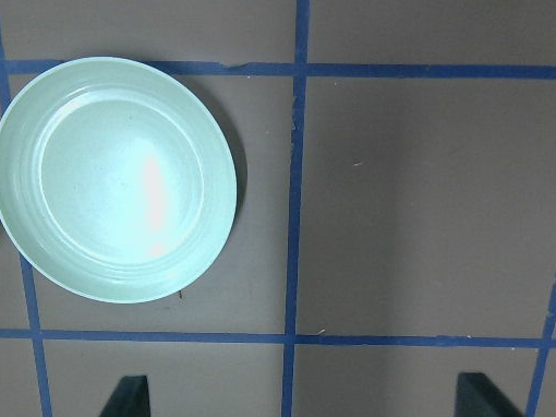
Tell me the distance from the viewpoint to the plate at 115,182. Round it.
42 cm from the camera.
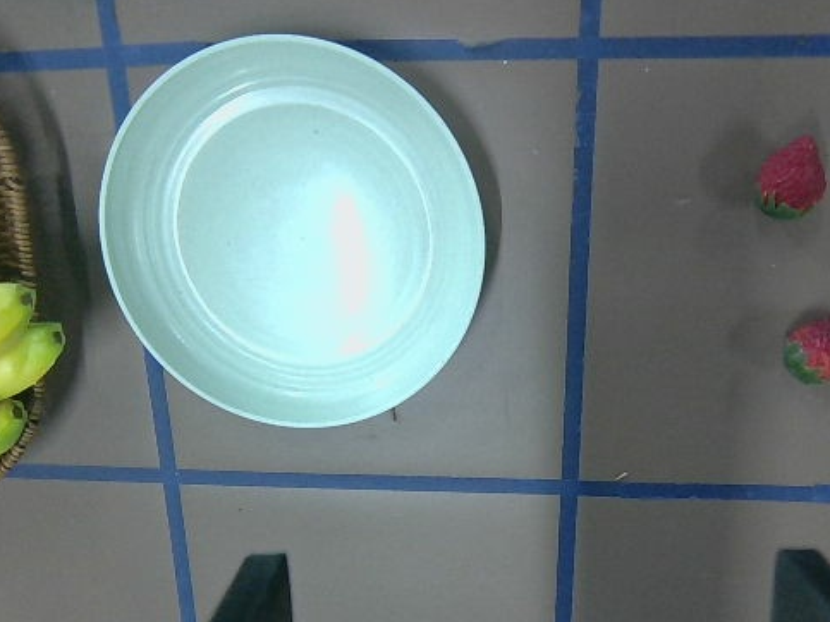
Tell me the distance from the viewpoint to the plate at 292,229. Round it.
42 cm from the camera.
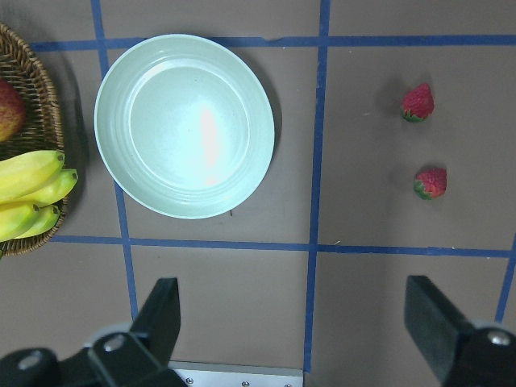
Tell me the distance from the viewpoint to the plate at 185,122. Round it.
42 cm from the camera.
